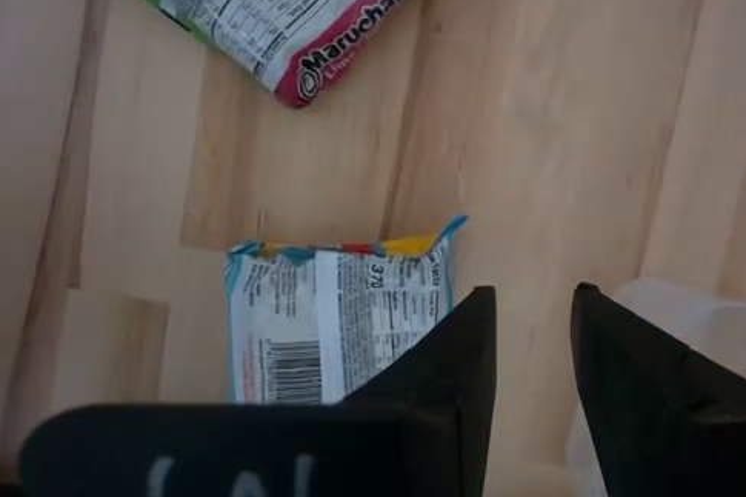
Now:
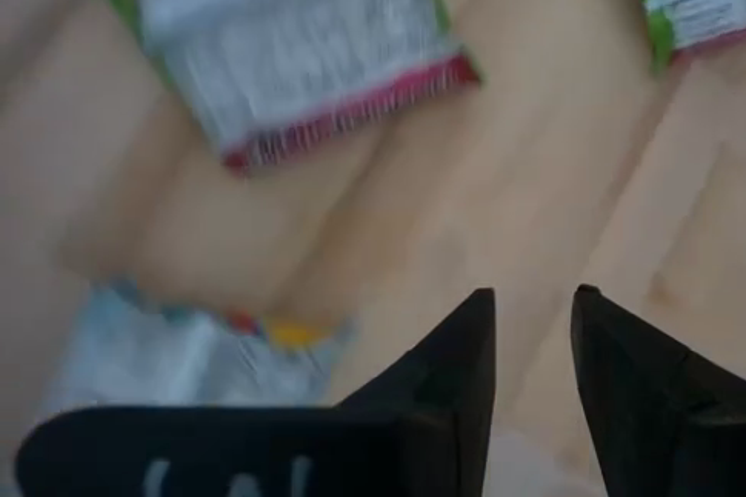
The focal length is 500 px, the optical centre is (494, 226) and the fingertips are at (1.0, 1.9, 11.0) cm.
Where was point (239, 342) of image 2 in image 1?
[362, 264]
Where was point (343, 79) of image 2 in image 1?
out of view
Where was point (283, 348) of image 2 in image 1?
[404, 258]
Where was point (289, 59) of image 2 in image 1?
out of view
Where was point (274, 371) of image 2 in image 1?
[402, 279]
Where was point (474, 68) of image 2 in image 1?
out of view
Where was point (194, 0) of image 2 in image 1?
out of view
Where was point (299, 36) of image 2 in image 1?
out of view
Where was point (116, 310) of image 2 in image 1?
[250, 267]
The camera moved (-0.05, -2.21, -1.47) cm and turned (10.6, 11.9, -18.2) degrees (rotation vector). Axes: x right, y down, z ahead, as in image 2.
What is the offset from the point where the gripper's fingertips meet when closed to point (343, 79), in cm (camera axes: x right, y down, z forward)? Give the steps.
Same point in image 1: out of view, so can't triangulate
Estimated depth ≈ 22.3 cm
Right of the camera = (x - centre x) * depth / focal length = (343 - 494) * 22.3 / 500 = -6.7 cm
Down from the camera = (y - centre y) * depth / focal length = (79 - 226) * 22.3 / 500 = -6.6 cm
From the fingertips = (right, down, depth) - fingertips = (-6.7, -6.6, 22.3) - (1.0, 1.9, 11.0) = (-7.7, -8.5, 11.3) cm
Would the fingertips close on that exact spot? no
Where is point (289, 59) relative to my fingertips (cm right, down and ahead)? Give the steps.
Same point in image 1: out of view, so can't triangulate
Estimated depth ≈ 21.3 cm
Right of the camera = (x - centre x) * depth / focal length = (289 - 494) * 21.3 / 500 = -8.7 cm
Down from the camera = (y - centre y) * depth / focal length = (59 - 226) * 21.3 / 500 = -7.1 cm
From the fingertips = (right, down, depth) - fingertips = (-8.7, -7.1, 21.3) - (1.0, 1.9, 11.0) = (-9.7, -9.0, 10.3) cm
Would the fingertips close on that exact spot? no
